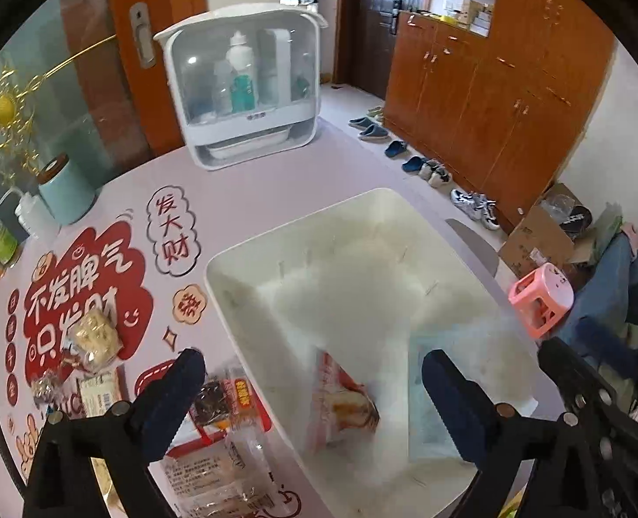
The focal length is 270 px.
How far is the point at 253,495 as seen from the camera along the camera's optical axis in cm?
16.6

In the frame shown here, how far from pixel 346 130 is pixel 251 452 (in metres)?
2.14

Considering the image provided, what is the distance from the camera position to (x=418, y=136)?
69.08 inches

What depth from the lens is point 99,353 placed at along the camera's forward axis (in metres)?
0.24

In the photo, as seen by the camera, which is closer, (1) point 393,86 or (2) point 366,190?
(2) point 366,190

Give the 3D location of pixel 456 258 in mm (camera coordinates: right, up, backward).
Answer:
(149, 3, -265)

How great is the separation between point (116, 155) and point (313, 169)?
0.48 m

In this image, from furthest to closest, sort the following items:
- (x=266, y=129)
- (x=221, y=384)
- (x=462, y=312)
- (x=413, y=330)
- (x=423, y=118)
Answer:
(x=423, y=118) > (x=266, y=129) > (x=413, y=330) > (x=462, y=312) > (x=221, y=384)

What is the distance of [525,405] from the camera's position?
0.621 feet

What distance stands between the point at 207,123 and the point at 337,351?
0.39m

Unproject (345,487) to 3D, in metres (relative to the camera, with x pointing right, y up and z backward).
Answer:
(0.029, -0.230, -0.199)

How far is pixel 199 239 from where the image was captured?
0.37m

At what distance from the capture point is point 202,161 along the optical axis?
433 millimetres

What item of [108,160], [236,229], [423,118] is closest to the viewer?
[236,229]

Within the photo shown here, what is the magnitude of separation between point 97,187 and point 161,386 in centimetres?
63.9

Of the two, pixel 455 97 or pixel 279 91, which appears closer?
pixel 279 91

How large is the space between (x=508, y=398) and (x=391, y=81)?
2.12 meters

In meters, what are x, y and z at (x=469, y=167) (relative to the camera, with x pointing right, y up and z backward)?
(0.978, 0.613, -1.489)

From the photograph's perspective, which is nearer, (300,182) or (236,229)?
(236,229)

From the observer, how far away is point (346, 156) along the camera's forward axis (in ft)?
1.64

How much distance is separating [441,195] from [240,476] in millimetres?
1738

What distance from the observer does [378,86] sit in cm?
237.1

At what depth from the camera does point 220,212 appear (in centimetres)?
40.4
